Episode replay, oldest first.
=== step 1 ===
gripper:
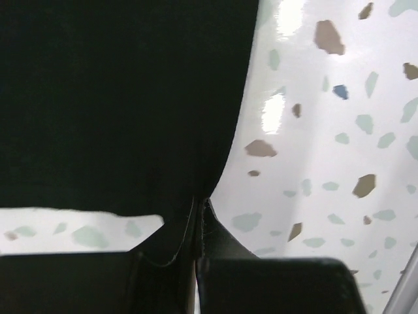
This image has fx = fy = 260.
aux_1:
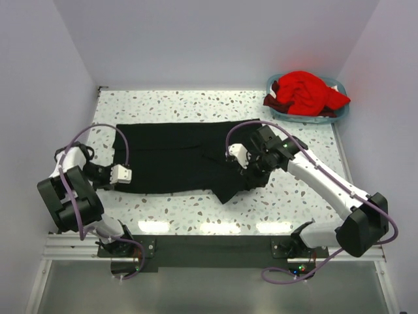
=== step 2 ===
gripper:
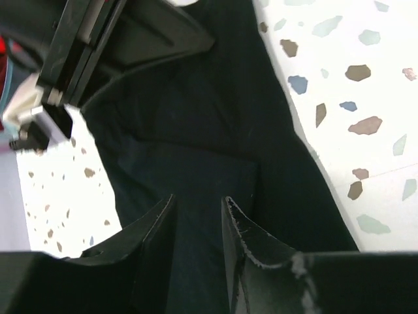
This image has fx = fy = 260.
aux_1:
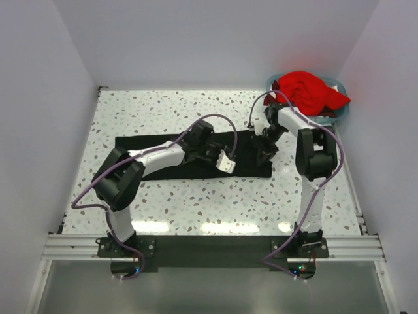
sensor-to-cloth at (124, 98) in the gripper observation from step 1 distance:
154 mm.
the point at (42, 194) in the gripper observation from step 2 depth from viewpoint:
408 mm.
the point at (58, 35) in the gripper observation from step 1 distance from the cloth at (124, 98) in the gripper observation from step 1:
47 mm.
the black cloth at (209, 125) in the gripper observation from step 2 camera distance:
238 mm.
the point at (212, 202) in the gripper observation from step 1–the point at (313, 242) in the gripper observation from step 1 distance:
87 mm.
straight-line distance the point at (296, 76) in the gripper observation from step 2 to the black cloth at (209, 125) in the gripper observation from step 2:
86 mm.
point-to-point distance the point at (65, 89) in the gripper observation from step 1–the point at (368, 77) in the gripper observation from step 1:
180 mm.
